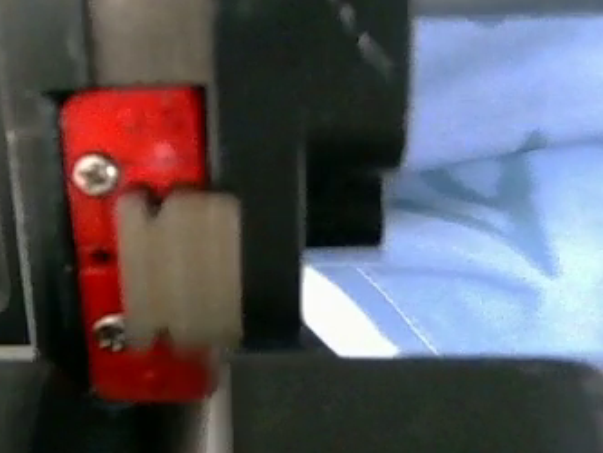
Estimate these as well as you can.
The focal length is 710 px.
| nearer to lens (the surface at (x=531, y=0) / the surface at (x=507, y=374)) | the surface at (x=507, y=374) |
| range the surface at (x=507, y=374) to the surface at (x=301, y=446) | 1.1 cm |
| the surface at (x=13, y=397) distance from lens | 3.8 cm |
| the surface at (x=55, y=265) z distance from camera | 5.2 cm |
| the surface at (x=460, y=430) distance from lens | 3.4 cm |
